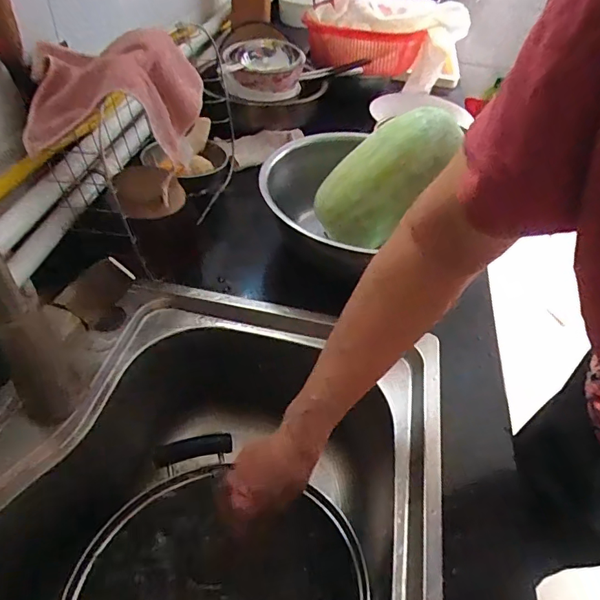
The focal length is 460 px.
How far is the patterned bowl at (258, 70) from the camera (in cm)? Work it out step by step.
Endpoints: (222, 60), (305, 60)
Physical size ≈ 14.6 cm
Size in pixels = 305 - 222 = 83 px
Depth = focal length * physical size / size in pixels = 460 * 14.6 / 83 = 80.9 cm
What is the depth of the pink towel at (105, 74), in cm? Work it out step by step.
Endpoints: (31, 101), (202, 101)
Physical size ≈ 18.4 cm
Size in pixels = 202 - 31 = 171 px
Depth = focal length * physical size / size in pixels = 460 * 18.4 / 171 = 49.5 cm
